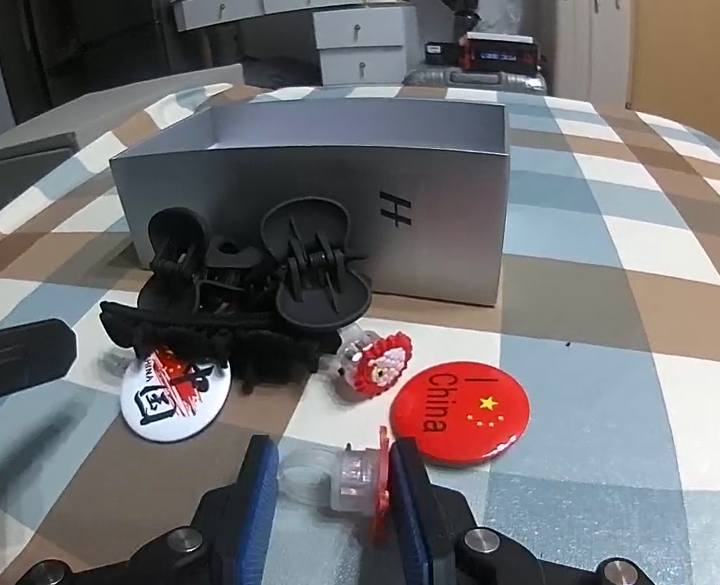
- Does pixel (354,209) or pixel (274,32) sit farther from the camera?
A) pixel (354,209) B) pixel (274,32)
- B) pixel (274,32)
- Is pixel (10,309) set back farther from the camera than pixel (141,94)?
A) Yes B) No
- B) No
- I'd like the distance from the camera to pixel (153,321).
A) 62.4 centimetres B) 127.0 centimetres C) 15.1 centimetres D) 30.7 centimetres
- C) 15.1 centimetres
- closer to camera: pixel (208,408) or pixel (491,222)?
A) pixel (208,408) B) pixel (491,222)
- A) pixel (208,408)
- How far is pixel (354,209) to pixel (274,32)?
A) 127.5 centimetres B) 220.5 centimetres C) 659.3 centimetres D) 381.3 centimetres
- B) 220.5 centimetres
